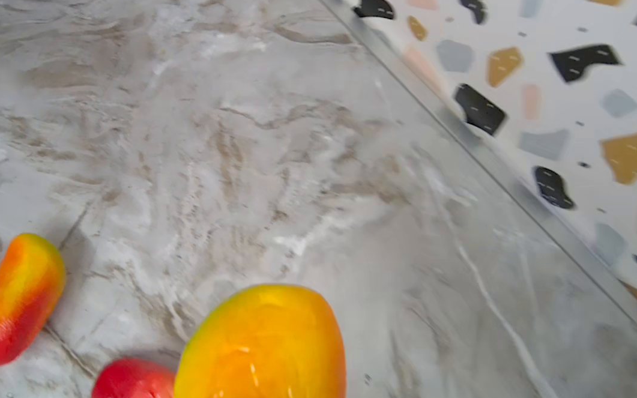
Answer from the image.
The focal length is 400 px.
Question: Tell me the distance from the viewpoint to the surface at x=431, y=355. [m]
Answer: Approximately 0.337 m

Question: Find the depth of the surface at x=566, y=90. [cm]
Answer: Approximately 37.5 cm

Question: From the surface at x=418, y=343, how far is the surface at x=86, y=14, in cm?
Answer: Approximately 40.7 cm

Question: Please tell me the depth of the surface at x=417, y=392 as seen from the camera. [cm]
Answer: Approximately 32.4 cm

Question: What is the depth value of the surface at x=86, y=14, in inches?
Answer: Approximately 14.2 in

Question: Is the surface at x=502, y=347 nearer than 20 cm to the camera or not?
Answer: No

